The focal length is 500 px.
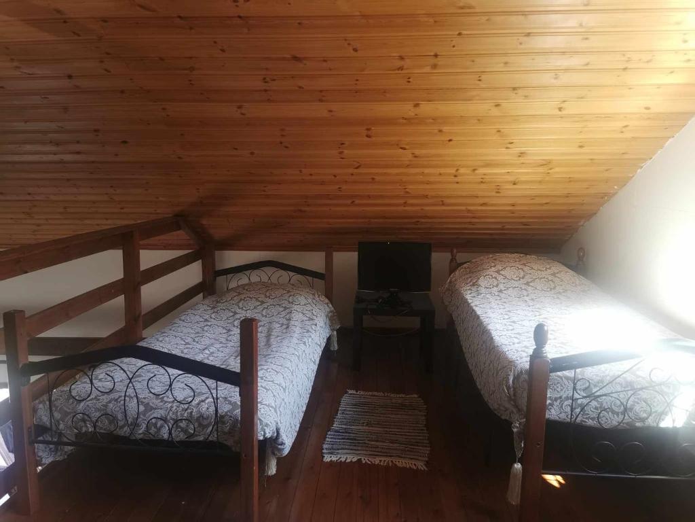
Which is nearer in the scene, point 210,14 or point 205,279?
point 210,14

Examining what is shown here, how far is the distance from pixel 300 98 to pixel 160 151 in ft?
3.71

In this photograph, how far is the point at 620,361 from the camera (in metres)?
2.13

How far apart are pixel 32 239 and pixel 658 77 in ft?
16.6

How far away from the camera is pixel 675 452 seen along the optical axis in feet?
7.11

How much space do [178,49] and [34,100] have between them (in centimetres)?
106

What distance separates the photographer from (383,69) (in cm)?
259

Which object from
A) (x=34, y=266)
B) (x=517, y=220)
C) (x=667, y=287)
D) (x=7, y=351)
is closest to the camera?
(x=7, y=351)

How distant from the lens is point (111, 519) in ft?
7.09

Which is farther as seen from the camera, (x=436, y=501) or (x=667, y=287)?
(x=667, y=287)

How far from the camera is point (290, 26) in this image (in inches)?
92.4

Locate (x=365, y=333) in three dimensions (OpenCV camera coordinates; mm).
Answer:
(172, 693, 4781)

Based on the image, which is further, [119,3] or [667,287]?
[667,287]

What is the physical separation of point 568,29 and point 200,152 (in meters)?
2.28

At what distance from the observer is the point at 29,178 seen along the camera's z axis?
146 inches

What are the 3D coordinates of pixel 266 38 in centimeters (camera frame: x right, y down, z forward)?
(-39, -108, 243)

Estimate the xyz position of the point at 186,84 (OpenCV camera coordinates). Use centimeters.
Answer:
(-88, -97, 274)

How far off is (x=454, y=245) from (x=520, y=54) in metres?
2.33

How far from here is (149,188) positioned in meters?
3.78

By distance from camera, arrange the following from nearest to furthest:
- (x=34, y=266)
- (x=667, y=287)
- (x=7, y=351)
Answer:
(x=7, y=351) < (x=34, y=266) < (x=667, y=287)

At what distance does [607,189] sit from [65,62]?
364cm

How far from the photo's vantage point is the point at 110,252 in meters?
4.79

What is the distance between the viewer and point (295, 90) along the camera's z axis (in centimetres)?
274
